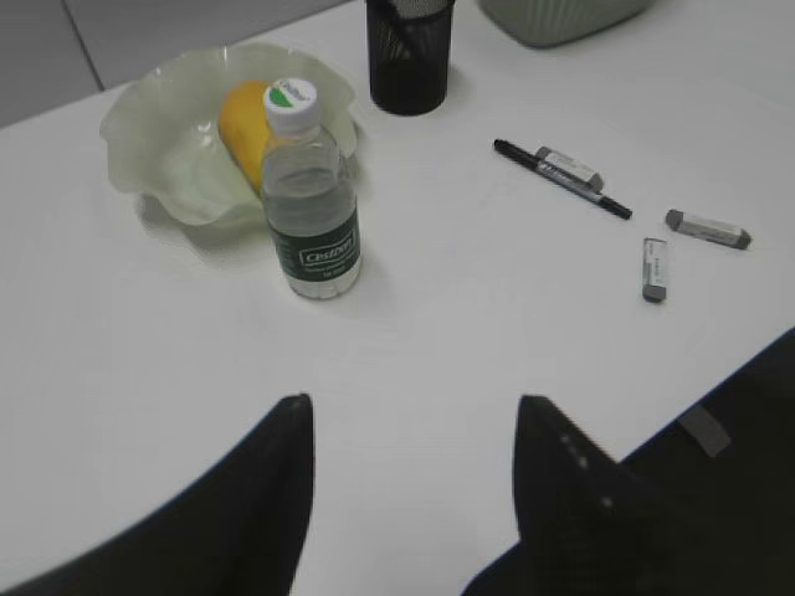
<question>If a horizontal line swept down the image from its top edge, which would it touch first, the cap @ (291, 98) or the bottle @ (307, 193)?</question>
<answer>the cap</answer>
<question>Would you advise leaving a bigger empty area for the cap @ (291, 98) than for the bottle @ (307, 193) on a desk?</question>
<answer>no</answer>
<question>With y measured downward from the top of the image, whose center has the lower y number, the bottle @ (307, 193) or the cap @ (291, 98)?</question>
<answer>the cap</answer>
